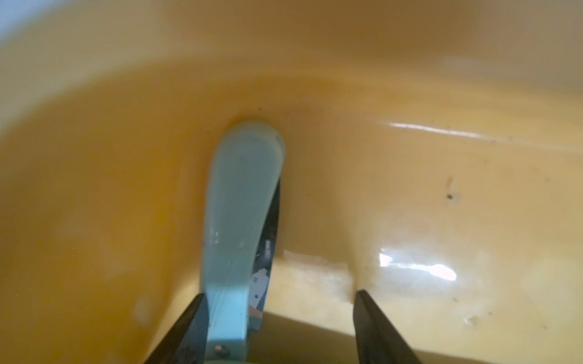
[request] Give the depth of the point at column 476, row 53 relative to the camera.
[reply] 7.0 centimetres.
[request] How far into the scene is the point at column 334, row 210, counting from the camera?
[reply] 8.7 centimetres.
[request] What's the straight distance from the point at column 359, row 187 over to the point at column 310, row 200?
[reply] 1.6 centimetres.
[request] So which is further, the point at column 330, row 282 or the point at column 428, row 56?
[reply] The point at column 330, row 282.
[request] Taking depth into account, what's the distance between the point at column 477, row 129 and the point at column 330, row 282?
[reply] 6.5 centimetres.
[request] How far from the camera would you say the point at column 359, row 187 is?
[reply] 8.3 centimetres.
